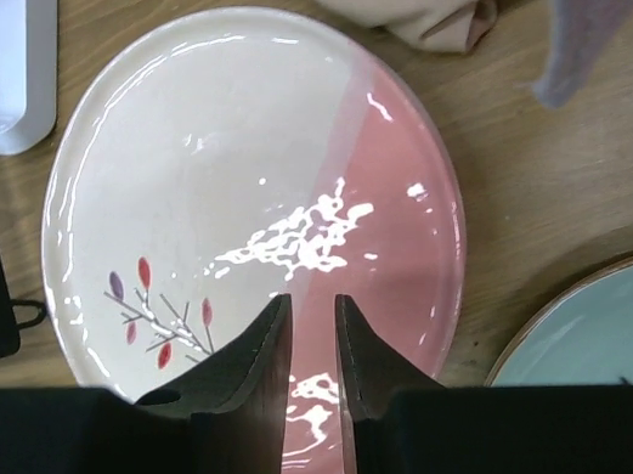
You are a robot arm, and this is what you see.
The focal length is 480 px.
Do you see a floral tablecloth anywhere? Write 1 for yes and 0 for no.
0
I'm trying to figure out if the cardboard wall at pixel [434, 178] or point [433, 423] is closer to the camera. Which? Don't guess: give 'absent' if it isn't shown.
absent
